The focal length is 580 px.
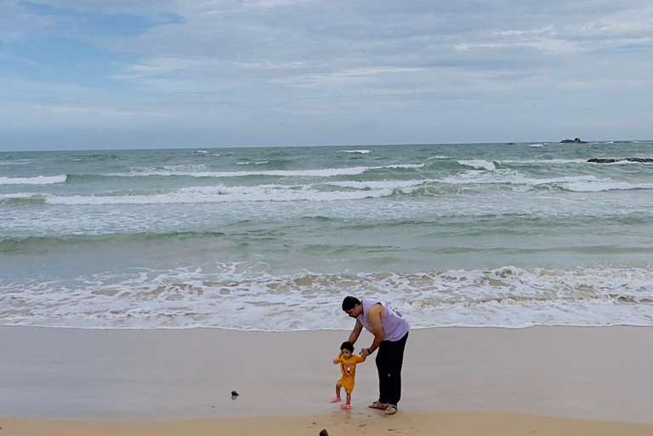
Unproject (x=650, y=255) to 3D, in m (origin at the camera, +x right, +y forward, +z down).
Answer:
(6.25, 11.15, 0.71)

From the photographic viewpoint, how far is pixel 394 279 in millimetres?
9672

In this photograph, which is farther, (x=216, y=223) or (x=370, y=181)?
(x=370, y=181)

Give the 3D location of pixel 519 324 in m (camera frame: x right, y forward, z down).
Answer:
(2.39, 7.15, 1.32)

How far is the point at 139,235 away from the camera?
14.0m

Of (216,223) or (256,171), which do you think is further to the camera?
(256,171)

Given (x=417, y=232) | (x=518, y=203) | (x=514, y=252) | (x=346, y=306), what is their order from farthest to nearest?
(x=518, y=203) > (x=417, y=232) > (x=514, y=252) > (x=346, y=306)

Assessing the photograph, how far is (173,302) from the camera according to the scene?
8.47m

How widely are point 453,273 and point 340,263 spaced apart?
86.4 inches

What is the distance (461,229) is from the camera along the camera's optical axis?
14.2 m

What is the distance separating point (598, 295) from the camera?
8.46 meters

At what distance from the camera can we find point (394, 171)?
31.7 meters

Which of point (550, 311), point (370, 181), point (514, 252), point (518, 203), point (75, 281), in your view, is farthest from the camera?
point (370, 181)

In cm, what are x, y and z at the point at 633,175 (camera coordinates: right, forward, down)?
(1622, 3056, -222)

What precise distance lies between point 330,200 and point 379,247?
9.51 m

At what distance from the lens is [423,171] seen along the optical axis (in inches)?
1244

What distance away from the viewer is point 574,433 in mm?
4414

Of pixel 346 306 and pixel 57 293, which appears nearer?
pixel 346 306

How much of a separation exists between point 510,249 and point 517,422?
7581mm

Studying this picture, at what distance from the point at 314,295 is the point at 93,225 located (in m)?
9.53

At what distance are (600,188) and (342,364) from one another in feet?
77.2

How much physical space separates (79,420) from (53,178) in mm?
28848

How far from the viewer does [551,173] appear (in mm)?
32219
